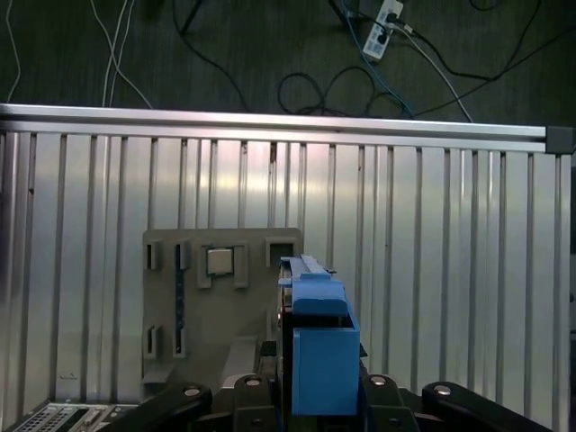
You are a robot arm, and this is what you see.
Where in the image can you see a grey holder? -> [180, 342]
